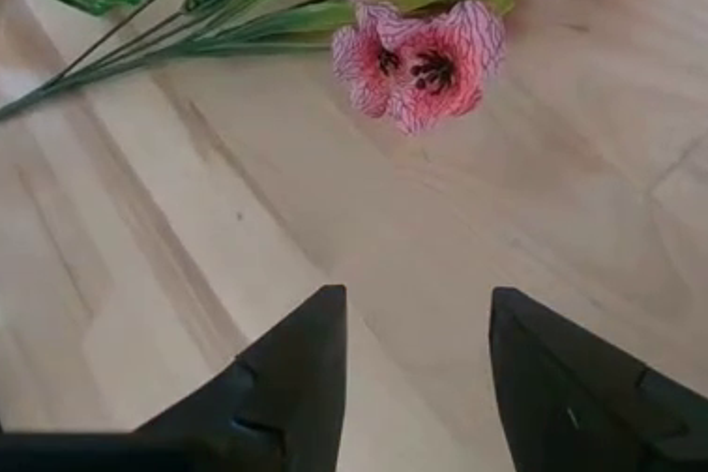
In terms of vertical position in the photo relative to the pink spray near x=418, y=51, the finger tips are further down.
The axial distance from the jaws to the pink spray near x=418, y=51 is 4.8 cm.
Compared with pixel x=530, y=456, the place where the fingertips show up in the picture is higher.
